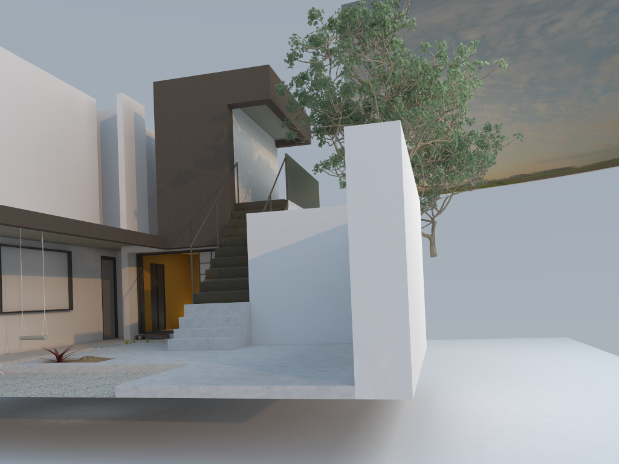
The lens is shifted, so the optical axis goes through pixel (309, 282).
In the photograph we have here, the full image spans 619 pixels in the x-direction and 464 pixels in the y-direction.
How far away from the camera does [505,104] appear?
67.1 ft

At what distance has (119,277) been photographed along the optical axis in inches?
527

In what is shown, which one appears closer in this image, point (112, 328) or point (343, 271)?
point (343, 271)

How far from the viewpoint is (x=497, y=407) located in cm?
692

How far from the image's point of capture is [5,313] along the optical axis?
991 cm

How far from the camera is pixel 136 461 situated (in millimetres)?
5203

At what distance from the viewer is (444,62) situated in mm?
9100

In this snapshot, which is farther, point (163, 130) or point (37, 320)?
point (163, 130)

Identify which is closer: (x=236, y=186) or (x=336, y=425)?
(x=336, y=425)

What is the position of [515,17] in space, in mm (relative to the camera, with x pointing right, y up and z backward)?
(7793, 10047, -20207)

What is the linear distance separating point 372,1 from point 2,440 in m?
8.13

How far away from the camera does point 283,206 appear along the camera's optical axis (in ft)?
37.6

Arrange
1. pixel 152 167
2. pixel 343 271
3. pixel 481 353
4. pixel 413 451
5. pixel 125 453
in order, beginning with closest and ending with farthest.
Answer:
1. pixel 413 451
2. pixel 125 453
3. pixel 343 271
4. pixel 481 353
5. pixel 152 167

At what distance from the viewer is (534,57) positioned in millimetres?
19795

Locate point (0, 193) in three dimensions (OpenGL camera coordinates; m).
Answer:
(-5.75, 1.65, -9.92)

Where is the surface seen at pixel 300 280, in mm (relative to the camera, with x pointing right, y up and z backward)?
(-146, 30, -8874)

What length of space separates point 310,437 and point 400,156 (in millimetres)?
3155

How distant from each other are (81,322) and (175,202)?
344 cm

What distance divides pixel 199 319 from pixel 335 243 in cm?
259

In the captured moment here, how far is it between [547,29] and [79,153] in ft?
55.7

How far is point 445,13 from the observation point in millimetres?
21684

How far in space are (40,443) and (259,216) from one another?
4.76m

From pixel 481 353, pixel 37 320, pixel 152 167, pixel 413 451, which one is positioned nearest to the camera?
pixel 413 451
